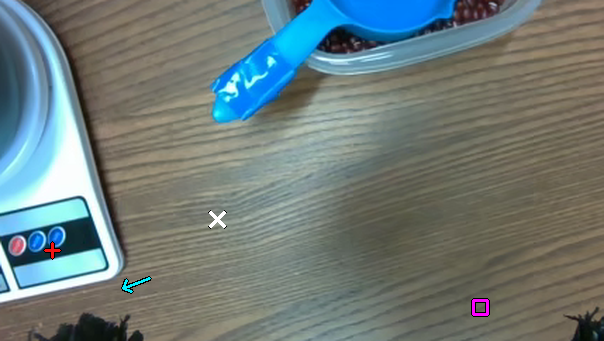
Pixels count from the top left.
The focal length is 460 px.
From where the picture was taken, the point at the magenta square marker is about 32 cm away.
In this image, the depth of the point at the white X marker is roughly 34 cm.
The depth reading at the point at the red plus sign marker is 33 cm.
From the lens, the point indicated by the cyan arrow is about 35 cm away.
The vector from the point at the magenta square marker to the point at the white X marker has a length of 20 cm.
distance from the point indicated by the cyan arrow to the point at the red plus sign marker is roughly 5 cm
